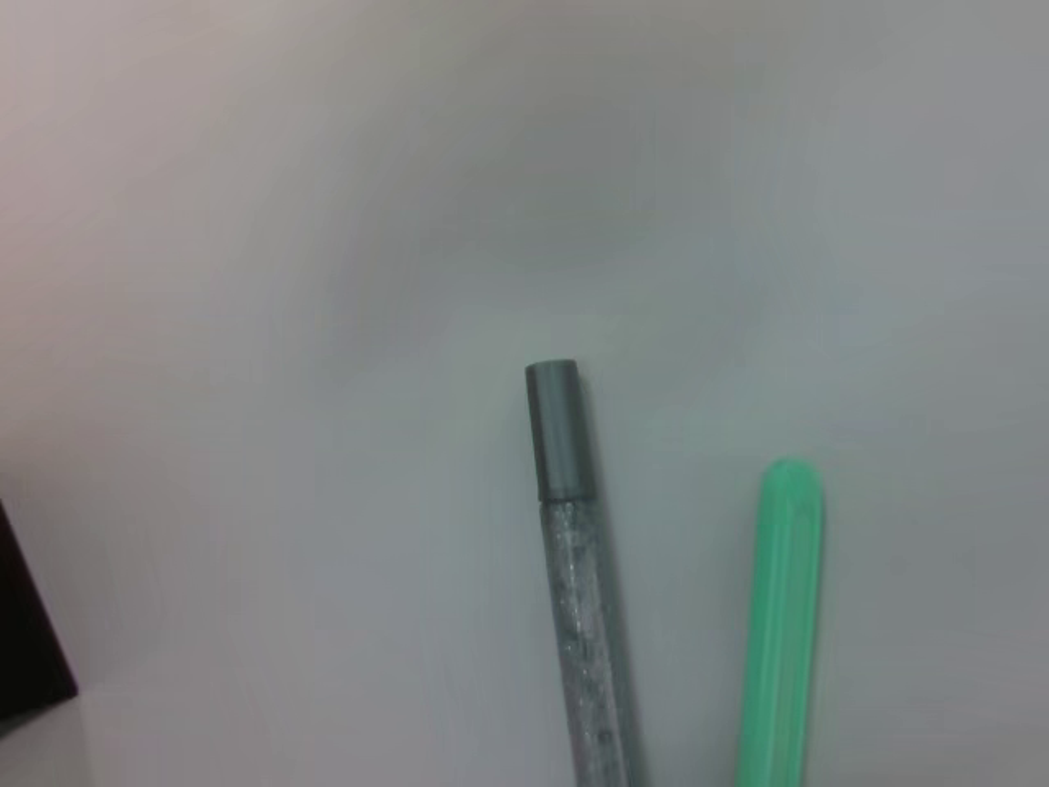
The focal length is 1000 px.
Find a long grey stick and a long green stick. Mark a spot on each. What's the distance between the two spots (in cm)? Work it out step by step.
Long grey stick: at (574, 559), depth ≈ 22.4 cm
Long green stick: at (779, 623), depth ≈ 21.3 cm
Gap across the image ≈ 4.4 cm
Depth gap = 22.4 − 21.3 = 1.1 cm
Distance = √(gap across the image² + depth gap²) = √(4.4² + 1.1²) = 4.5 cm
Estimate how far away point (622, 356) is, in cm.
23.7
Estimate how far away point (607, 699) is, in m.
0.22
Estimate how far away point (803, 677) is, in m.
0.21
